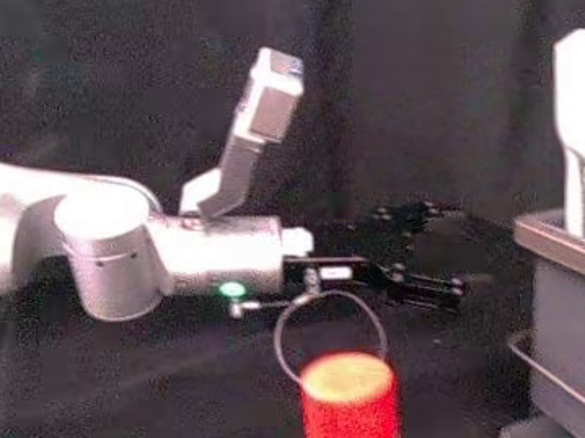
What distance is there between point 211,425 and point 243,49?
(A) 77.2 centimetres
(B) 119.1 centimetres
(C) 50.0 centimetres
C
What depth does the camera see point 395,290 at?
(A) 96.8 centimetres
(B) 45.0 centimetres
B
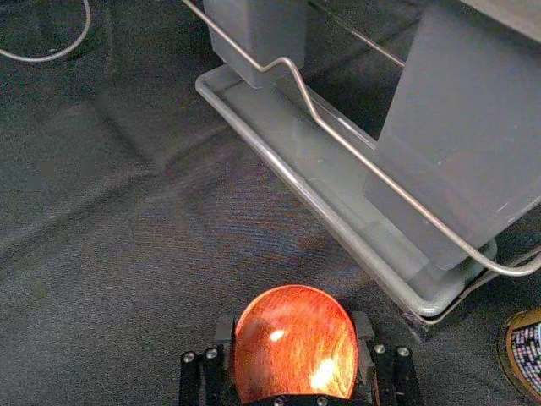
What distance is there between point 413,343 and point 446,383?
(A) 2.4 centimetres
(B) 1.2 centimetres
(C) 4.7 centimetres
A
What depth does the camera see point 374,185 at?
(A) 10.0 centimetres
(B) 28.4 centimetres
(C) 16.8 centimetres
C
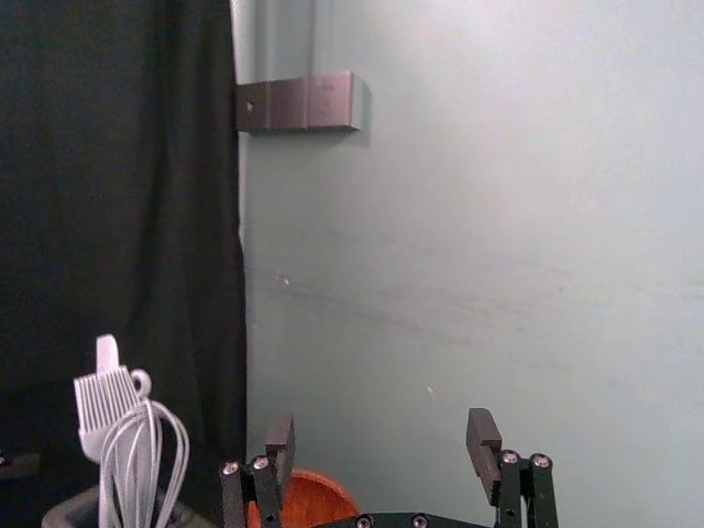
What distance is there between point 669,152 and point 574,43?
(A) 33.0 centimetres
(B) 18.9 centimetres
B
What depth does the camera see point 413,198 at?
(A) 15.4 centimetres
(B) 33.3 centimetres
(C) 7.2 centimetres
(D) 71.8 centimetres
D
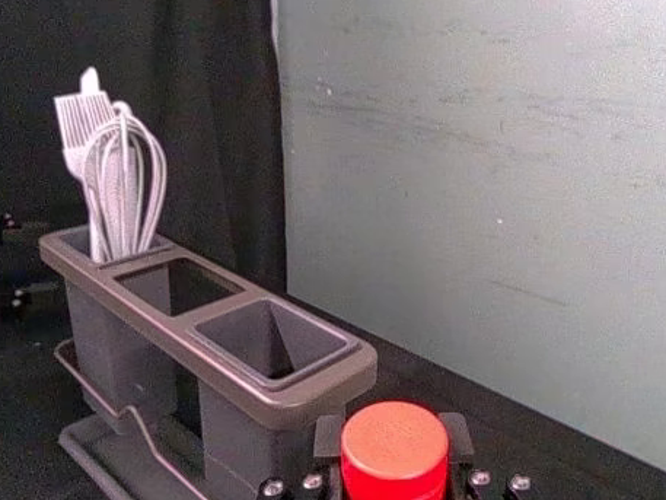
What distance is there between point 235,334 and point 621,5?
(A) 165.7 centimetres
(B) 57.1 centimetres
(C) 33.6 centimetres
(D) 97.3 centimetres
B
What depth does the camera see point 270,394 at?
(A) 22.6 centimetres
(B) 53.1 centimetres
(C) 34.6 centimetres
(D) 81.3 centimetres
A
